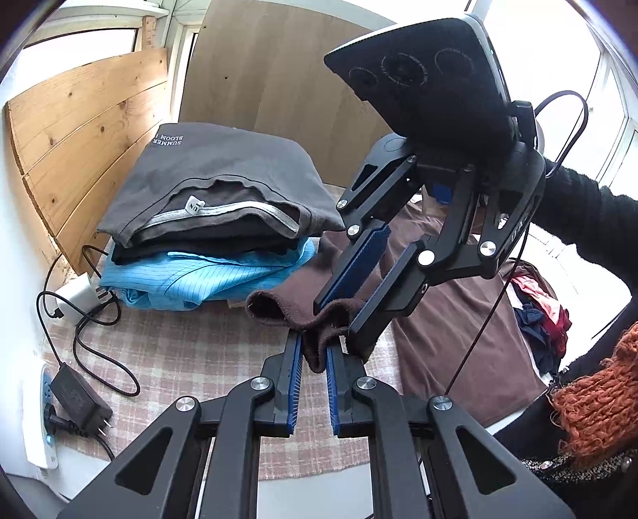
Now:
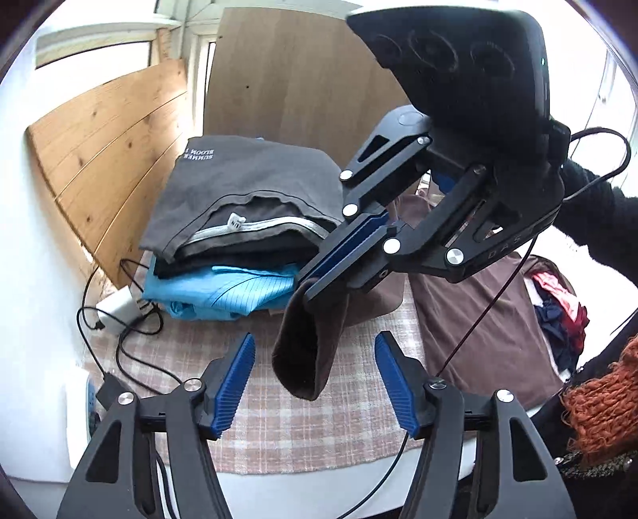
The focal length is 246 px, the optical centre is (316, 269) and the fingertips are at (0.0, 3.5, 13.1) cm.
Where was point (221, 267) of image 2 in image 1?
[177, 253]
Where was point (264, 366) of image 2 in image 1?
[221, 363]
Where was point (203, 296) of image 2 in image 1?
[157, 283]
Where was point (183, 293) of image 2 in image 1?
[138, 280]
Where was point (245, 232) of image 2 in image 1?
[204, 217]
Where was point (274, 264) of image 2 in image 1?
[233, 252]
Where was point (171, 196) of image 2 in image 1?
[135, 180]
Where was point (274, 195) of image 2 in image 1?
[237, 179]
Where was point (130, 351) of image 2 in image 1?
[87, 341]
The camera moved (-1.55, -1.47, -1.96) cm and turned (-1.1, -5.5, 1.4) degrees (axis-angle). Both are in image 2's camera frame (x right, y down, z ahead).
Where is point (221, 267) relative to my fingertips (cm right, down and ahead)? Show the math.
In image 1: (177, 253)
Lens distortion: too large to triangulate
Depth ≈ 23.9 cm
Right of the camera ≈ -9.7 cm
Down from the camera ≈ -0.3 cm
From the fingertips = (right, down, depth) - fingertips = (-9.7, -0.3, 23.9) - (0.0, 3.5, 13.1) = (-9.7, -3.8, 10.8) cm
Between the fingers? no
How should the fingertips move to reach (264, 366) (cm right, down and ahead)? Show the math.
In image 1: (221, 363)
Lens distortion: too large to triangulate
Depth ≈ 26.7 cm
Right of the camera ≈ -6.1 cm
Down from the camera ≈ 11.3 cm
From the fingertips = (right, down, depth) - fingertips = (-6.1, 11.3, 26.7) - (0.0, 3.5, 13.1) = (-6.1, 7.8, 13.6) cm
Between the fingers? no
